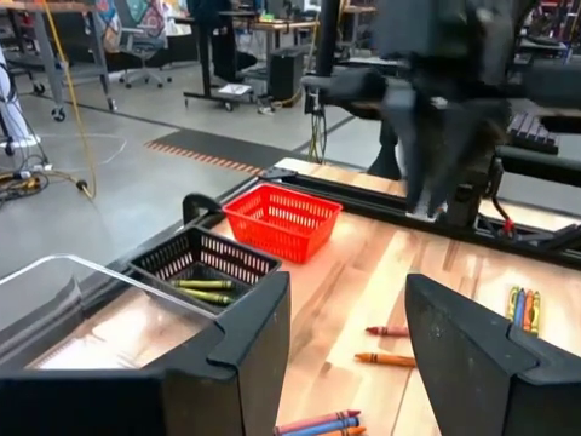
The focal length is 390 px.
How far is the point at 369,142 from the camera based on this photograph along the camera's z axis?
3.472 meters

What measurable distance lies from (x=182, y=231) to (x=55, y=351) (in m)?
0.196

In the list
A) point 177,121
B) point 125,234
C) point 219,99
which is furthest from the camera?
point 219,99

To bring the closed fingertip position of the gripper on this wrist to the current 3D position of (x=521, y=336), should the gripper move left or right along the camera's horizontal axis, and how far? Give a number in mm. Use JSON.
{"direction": "right", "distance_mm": 25}

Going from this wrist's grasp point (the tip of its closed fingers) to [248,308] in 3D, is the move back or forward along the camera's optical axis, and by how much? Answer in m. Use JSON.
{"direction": "back", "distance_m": 0.027}

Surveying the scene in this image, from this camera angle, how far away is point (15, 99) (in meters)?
3.049

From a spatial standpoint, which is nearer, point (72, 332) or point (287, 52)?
point (72, 332)

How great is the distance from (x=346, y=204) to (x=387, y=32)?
1.592 ft

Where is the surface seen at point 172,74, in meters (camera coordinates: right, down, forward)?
(-1.650, -2.017, 5.622)

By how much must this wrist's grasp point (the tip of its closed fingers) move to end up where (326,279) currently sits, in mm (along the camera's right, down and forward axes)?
(33, 65, 432)

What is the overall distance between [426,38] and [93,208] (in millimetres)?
2569

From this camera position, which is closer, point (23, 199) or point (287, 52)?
point (23, 199)

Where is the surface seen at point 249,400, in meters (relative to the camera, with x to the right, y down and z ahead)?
(-0.006, 0.029, 0.062)

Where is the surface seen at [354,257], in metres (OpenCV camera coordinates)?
(0.096, 0.059, 0.585)

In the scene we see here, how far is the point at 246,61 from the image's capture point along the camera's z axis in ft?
16.561

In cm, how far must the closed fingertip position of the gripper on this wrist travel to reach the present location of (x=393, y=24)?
18.1

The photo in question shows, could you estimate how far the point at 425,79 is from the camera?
0.864 ft

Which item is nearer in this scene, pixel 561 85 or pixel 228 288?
pixel 561 85

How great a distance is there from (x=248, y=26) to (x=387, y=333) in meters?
4.649

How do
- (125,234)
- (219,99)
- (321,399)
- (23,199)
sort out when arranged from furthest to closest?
(219,99)
(23,199)
(125,234)
(321,399)

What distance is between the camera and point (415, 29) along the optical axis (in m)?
0.216

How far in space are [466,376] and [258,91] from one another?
194.69 inches

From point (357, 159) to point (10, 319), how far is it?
2926 mm

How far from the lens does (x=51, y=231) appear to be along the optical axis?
7.237 ft

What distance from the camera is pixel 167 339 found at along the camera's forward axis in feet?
1.458

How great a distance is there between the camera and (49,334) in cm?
43.4

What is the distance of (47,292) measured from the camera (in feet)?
1.363
